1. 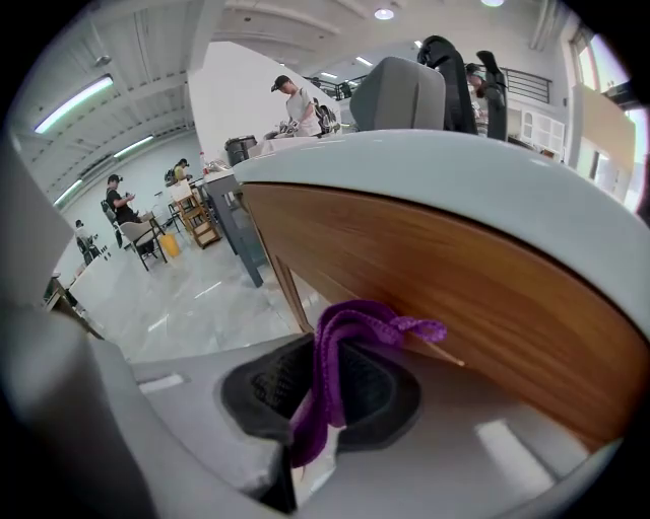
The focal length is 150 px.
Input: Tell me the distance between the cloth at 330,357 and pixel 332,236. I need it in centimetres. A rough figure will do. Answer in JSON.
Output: {"result_cm": 8}
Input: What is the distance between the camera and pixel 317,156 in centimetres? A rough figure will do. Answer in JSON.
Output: {"result_cm": 8}
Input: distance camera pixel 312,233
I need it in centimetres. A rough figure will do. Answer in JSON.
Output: {"result_cm": 12}
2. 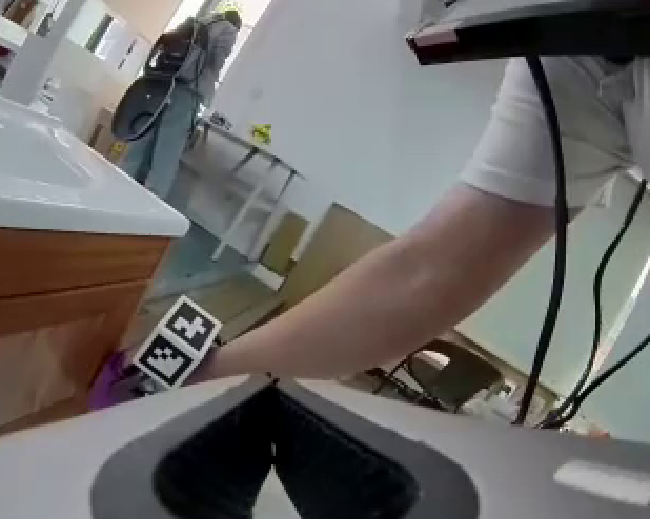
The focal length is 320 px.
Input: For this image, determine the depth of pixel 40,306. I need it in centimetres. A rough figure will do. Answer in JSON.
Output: {"result_cm": 25}
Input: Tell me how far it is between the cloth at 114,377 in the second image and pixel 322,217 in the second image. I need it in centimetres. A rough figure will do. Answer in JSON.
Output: {"result_cm": 223}
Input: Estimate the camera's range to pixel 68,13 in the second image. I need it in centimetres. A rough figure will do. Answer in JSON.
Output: {"result_cm": 156}
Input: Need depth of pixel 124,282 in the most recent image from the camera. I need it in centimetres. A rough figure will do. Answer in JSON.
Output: {"result_cm": 37}
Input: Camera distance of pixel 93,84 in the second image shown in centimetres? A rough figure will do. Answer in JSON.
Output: {"result_cm": 215}
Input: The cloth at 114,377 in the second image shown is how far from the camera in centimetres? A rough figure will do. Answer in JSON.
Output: {"result_cm": 39}
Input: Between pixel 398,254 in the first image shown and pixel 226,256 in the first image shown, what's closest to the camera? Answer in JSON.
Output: {"result": "pixel 398,254 in the first image shown"}
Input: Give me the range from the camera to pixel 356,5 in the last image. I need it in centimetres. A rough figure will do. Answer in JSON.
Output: {"result_cm": 232}
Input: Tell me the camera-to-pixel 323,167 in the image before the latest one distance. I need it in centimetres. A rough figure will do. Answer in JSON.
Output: {"result_cm": 8}
